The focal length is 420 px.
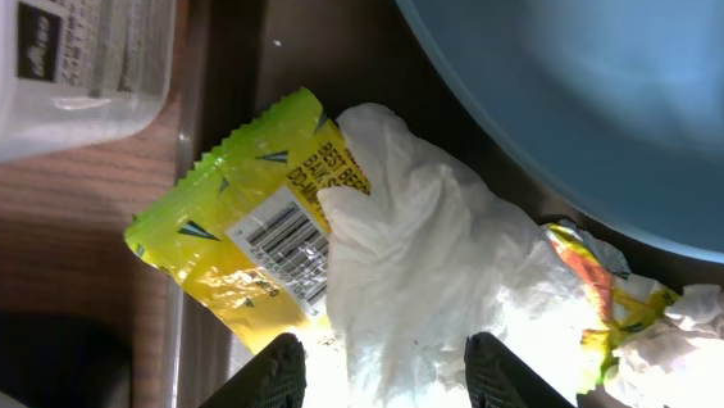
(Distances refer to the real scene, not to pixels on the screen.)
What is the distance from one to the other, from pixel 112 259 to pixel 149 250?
0.037 m

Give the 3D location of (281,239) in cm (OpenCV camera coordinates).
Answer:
(-1.9, 0.8, 9.9)

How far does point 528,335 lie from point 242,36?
0.106m

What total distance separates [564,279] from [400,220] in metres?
0.041

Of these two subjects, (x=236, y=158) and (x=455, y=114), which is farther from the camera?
(x=455, y=114)

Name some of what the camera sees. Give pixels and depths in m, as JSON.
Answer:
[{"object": "dark blue plate", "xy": [609, 93], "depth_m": 0.120}, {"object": "crumpled white paper", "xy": [417, 258], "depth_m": 0.093}, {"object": "yellow-green snack wrapper", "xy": [244, 220], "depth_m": 0.097}]

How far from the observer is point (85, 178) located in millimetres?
119

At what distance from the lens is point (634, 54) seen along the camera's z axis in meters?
0.119

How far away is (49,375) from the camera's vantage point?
3.85 inches

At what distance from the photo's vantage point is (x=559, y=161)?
83 millimetres

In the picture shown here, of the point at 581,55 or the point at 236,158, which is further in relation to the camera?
the point at 581,55

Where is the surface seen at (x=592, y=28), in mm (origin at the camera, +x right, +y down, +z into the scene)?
(67, -51, 117)

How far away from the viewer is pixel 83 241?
12.2 cm

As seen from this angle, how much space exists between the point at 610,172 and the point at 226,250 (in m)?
0.092

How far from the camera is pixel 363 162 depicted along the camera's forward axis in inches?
3.79

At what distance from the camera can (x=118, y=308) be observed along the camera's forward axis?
0.414ft

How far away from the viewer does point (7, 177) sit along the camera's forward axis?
0.117m

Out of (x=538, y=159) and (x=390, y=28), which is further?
(x=390, y=28)
